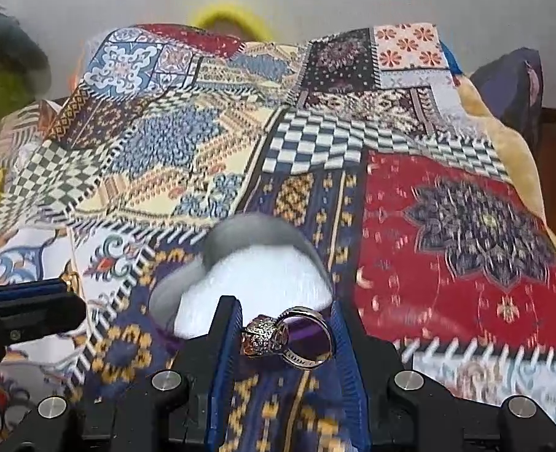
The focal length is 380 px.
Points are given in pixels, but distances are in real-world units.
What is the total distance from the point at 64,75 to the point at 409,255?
181.5 centimetres

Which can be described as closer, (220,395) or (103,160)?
(220,395)

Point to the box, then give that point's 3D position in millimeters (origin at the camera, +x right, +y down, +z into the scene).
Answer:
(256, 282), at (-12, 32, 213)

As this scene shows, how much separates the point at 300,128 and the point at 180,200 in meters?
0.136

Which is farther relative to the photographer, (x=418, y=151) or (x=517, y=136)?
(x=517, y=136)

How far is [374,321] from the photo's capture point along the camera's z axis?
0.194 meters

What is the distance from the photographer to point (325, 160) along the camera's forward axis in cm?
32.1

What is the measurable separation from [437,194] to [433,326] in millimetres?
116

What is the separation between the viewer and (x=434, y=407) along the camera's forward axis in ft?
0.224

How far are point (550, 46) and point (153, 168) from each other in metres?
1.628

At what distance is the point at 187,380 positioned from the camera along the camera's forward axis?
80 mm

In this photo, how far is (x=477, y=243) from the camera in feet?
0.722

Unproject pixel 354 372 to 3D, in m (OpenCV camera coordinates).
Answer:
(0.018, 0.035, 0.085)

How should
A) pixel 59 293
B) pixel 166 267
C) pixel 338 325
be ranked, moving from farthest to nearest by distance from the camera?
1. pixel 166 267
2. pixel 59 293
3. pixel 338 325

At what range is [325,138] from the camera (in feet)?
1.145

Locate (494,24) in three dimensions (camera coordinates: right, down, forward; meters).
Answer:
(0.839, -0.773, 1.140)

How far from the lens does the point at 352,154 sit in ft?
1.050

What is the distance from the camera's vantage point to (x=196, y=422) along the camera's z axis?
7.1 centimetres

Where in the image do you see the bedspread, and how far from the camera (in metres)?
[447,239], 0.226 metres
